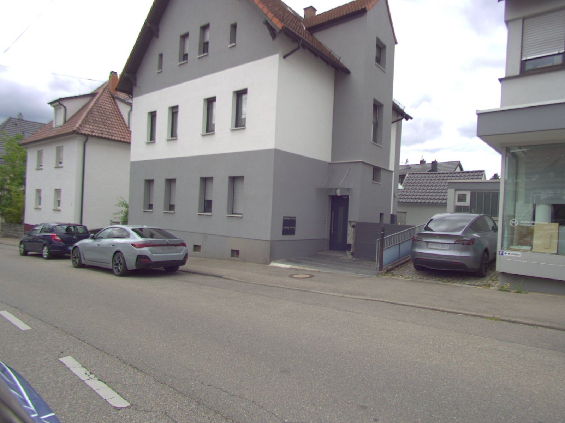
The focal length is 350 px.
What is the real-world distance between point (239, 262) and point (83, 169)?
52.3ft

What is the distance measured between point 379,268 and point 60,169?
2309 centimetres

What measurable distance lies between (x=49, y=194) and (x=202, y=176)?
17.5 metres

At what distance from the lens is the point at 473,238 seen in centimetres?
882

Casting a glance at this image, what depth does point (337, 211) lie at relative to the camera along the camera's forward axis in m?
15.0

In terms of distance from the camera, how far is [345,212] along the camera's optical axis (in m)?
14.8

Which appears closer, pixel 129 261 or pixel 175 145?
pixel 129 261

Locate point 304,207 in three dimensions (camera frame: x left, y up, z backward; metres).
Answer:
(-0.89, 0.14, -13.75)

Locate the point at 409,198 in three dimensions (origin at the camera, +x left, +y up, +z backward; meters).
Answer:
(-8.69, 0.88, -23.61)

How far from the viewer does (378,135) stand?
15974 mm

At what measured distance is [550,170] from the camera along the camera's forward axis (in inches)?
307

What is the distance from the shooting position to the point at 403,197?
78.5 ft

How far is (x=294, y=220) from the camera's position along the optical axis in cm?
1312

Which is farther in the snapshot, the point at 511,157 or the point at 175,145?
the point at 175,145

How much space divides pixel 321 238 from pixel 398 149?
9920 millimetres

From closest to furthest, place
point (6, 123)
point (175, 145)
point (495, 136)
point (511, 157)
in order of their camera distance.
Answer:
point (495, 136)
point (511, 157)
point (175, 145)
point (6, 123)

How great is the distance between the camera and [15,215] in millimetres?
30059

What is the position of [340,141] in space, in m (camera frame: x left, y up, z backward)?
(-2.48, 2.92, -14.88)

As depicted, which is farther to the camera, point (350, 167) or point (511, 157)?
point (350, 167)

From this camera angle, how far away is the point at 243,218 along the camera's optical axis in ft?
43.1

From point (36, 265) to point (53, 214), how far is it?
14927 mm

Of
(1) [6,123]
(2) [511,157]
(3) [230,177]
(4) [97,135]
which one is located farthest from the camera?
(1) [6,123]

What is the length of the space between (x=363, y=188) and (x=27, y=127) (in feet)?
162
